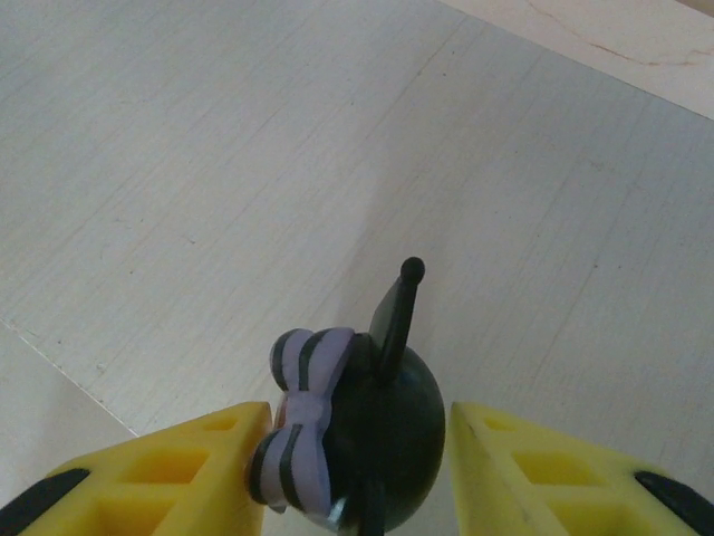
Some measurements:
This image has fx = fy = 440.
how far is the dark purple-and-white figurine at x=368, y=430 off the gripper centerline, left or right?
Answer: Right 0.1 centimeters.
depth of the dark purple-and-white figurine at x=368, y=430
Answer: Approx. 7.2 centimeters.
